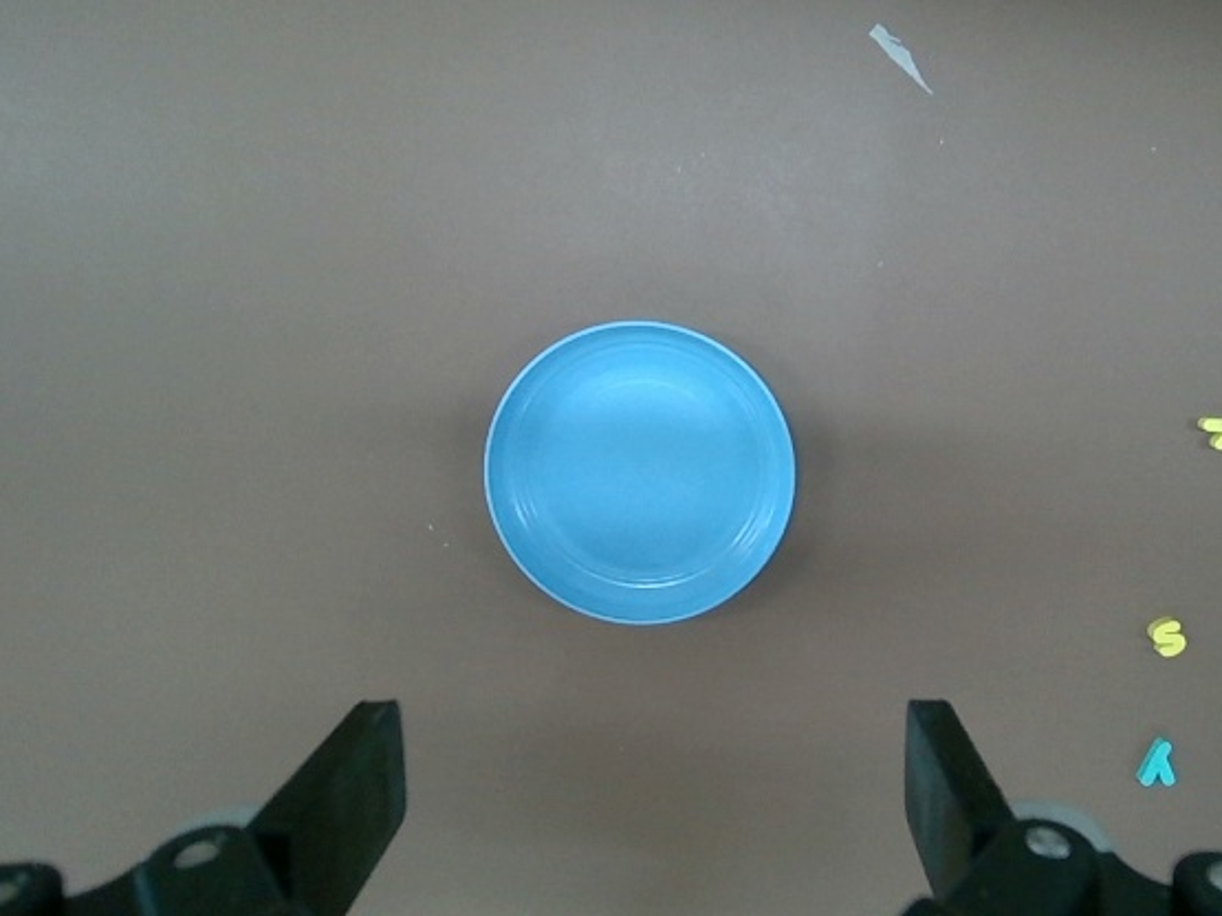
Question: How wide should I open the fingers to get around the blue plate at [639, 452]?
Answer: About 19.7cm.

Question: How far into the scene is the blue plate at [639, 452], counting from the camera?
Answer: About 56.0cm.

